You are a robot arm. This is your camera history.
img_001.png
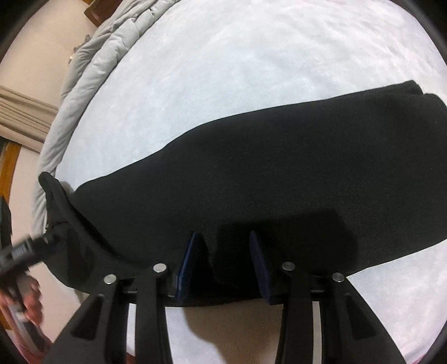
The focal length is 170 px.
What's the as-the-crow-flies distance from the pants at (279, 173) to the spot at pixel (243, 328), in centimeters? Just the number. 12.6
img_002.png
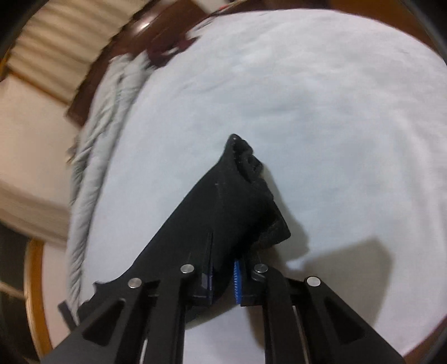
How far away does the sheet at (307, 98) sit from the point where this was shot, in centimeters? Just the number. 20.6
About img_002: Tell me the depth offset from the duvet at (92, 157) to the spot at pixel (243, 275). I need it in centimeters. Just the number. -70.5
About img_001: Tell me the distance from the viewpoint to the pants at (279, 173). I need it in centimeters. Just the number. 11.7
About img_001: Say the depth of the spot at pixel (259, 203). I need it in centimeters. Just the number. 11.9
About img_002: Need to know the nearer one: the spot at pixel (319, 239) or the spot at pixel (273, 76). spot at pixel (319, 239)
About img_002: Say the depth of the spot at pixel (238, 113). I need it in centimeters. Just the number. 28.1
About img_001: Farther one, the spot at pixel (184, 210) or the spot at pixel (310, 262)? spot at pixel (184, 210)
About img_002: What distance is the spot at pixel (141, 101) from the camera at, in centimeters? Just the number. 83.5
